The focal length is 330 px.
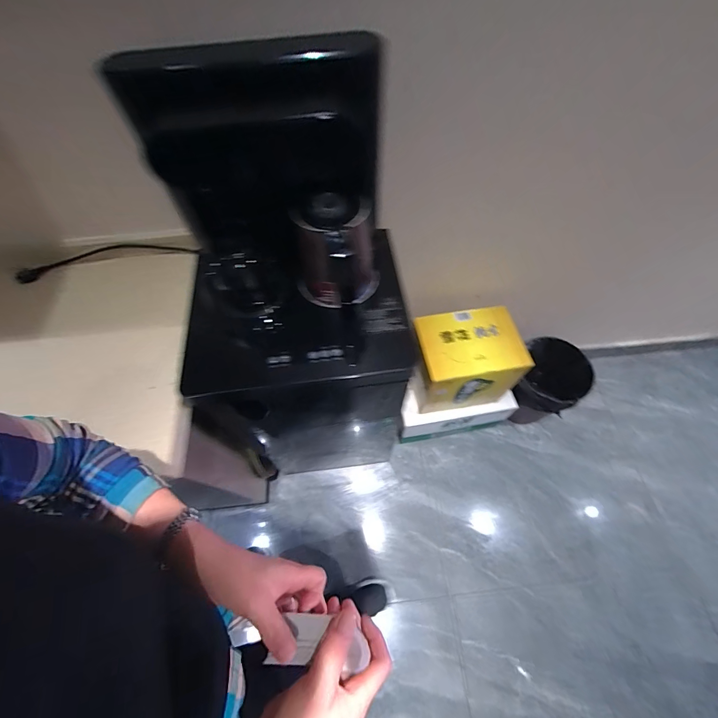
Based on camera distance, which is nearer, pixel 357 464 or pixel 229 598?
pixel 229 598

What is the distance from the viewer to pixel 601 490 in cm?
122.0

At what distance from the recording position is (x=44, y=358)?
622mm

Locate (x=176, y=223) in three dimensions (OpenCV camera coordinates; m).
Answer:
(-0.380, -0.282, 0.689)

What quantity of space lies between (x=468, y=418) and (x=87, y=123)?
117.0 cm

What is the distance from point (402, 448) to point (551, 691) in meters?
0.811

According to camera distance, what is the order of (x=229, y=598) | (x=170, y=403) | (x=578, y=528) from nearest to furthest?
(x=229, y=598), (x=170, y=403), (x=578, y=528)

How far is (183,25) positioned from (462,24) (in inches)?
13.64

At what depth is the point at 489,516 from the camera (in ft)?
3.918

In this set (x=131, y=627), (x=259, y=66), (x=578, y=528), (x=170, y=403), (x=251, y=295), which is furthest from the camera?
(x=578, y=528)

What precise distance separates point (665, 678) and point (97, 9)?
6.148ft

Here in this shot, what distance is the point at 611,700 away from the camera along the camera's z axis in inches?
38.27

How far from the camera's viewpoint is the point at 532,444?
4.298 feet

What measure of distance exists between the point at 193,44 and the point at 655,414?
183.6 cm

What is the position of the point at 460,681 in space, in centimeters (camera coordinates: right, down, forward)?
(30.4, 96.5, 99.4)

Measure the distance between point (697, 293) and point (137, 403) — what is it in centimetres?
182.0

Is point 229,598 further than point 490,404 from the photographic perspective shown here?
No

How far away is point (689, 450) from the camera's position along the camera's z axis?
1297 millimetres

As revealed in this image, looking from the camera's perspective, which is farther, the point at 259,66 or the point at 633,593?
the point at 633,593

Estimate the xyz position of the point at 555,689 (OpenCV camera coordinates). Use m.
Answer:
(0.579, 0.975, 0.978)

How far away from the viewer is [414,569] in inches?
44.09

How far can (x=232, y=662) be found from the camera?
1.303 feet

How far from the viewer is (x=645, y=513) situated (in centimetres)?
117.4
